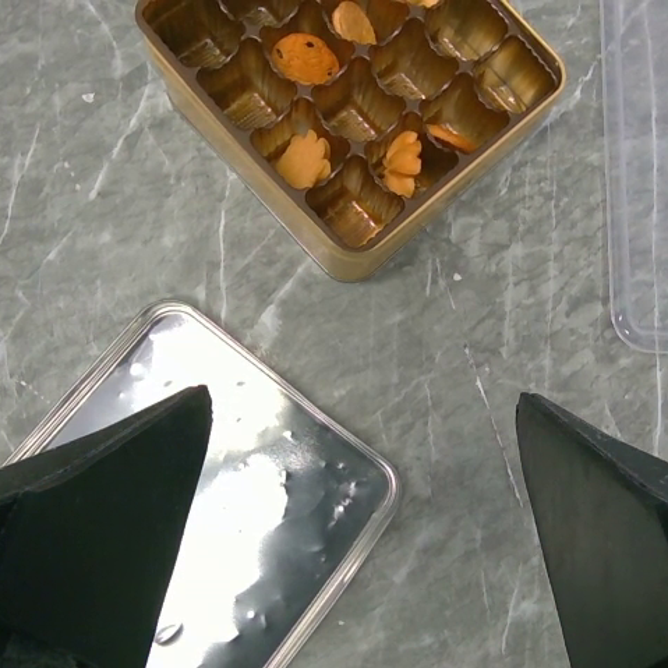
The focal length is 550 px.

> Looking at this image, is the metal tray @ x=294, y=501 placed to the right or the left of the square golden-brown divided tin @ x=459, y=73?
left
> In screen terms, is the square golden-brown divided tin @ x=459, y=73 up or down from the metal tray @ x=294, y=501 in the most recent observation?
up
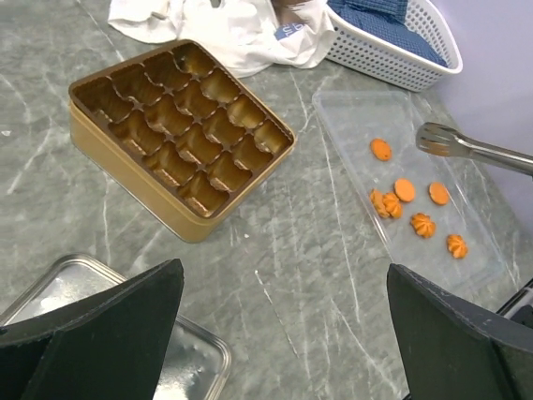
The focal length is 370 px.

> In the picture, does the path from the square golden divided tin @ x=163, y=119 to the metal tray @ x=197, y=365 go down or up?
down
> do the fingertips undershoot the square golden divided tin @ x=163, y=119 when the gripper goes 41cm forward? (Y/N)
N
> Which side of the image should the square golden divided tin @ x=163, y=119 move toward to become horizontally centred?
right
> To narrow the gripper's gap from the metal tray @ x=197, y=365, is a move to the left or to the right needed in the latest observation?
left
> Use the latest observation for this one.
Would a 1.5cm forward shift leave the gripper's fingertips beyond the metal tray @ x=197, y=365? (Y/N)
N
